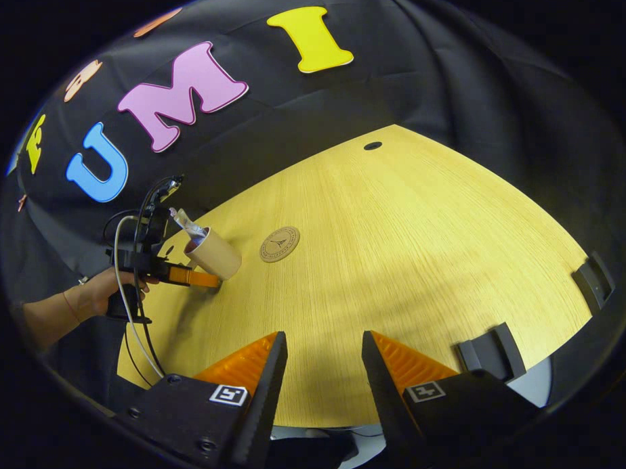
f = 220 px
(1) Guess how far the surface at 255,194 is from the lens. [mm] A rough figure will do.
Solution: 655mm.
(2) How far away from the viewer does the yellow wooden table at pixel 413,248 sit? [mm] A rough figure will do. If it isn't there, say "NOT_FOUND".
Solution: 256mm.
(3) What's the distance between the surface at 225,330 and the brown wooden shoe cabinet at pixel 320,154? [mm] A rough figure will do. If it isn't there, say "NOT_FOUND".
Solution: NOT_FOUND
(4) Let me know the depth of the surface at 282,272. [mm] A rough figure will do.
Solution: 345mm.
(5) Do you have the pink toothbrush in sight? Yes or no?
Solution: No.
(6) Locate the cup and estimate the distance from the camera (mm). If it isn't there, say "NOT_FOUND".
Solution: 217,254, 388mm
